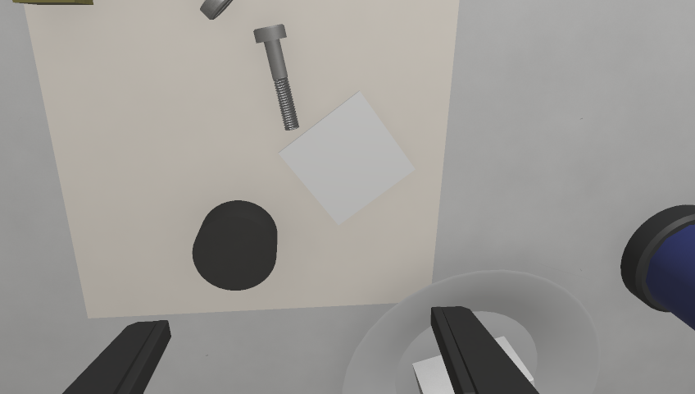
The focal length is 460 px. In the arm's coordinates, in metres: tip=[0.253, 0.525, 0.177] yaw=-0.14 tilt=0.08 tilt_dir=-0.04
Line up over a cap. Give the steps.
Cap: at (236, 245)
Going straight down, the gripper lands at: (293, 123)
Error right in the picture ≈ -0.043 m
Error up in the picture ≈ -0.075 m
Picture right, in the arm's axes = (cos(yaw), sin(yaw)) = (cos(-0.14), sin(-0.14)) = (0.990, -0.140)
Picture up, in the arm's axes = (-sin(yaw), cos(yaw)) = (0.140, 0.990)
Move = error right · picture right + error up · picture up = -0.043 · (0.990, -0.140) + (-0.075) · (0.140, 0.990) = (-0.053, -0.068) m
Target = tip + move = (0.253, 0.525) + (-0.053, -0.068) = (0.200, 0.457) m
Distance to move = √((-0.053)² + (-0.068)²) = 0.086 m
Lined up before moving (within 0.02 m)? 0.086 ≥ 0.02, so no
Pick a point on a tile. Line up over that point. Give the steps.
Tile: at (347, 158)
Going straight down, the gripper lands at: (293, 123)
Error right in the picture ≈ 0.035 m
Error up in the picture ≈ -0.028 m
Picture right, in the arm's axes = (cos(yaw), sin(yaw)) = (cos(-0.14), sin(-0.14)) = (0.990, -0.140)
Picture up, in the arm's axes = (-sin(yaw), cos(yaw)) = (0.140, 0.990)
Move = error right · picture right + error up · picture up = 0.035 · (0.990, -0.140) + (-0.028) · (0.140, 0.990) = (0.031, -0.033) m
Target = tip + move = (0.253, 0.525) + (0.031, -0.033) = (0.284, 0.492) m
Distance to move = √(0.031² + (-0.033)²) = 0.045 m
Lined up before moving (within 0.02 m)? 0.045 ≥ 0.02, so no
